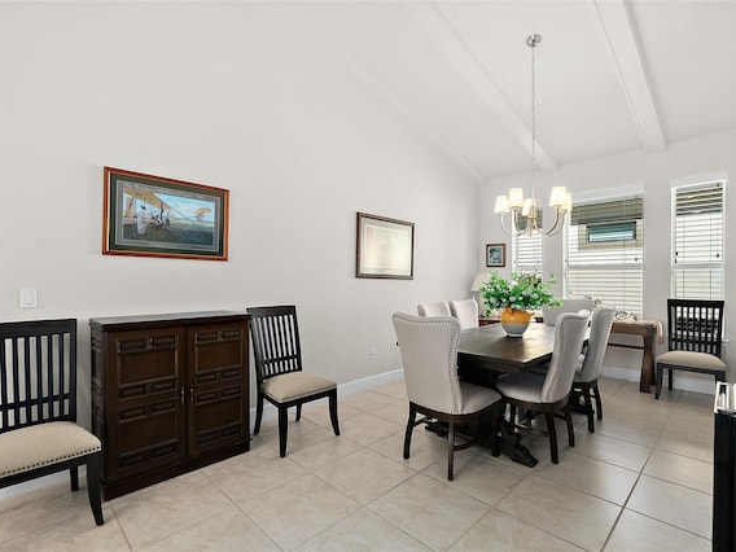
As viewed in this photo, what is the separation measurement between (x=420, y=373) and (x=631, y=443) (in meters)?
1.87

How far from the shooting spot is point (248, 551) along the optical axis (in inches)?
71.1

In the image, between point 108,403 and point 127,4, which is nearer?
point 108,403

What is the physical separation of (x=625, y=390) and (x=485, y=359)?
9.66 feet

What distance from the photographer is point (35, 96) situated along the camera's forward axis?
234 centimetres

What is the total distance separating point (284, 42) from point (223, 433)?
3.45 meters

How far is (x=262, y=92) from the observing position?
3.41 meters

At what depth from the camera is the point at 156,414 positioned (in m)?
2.41

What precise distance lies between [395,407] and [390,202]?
93.7 inches

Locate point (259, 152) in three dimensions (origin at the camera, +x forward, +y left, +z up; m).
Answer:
(3.39, 0.97, 1.11)

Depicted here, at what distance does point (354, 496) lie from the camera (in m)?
2.23

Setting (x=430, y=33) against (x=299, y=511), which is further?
(x=430, y=33)

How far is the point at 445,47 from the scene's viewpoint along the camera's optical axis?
353cm

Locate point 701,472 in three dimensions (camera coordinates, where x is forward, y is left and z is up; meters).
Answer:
(2.44, -2.23, -1.31)

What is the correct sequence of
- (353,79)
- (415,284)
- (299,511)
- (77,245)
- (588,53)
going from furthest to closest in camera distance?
(415,284)
(353,79)
(588,53)
(77,245)
(299,511)

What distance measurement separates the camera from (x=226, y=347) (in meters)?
2.72

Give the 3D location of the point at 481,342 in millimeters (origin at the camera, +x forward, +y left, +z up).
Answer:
(2941, -902, -530)

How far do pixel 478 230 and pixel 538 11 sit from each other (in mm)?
3425

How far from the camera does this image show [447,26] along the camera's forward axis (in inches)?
131

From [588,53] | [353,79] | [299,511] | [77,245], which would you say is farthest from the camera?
[353,79]

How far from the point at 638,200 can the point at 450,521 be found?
456 centimetres

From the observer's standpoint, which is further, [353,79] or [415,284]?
[415,284]

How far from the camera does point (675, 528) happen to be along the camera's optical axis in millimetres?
1899
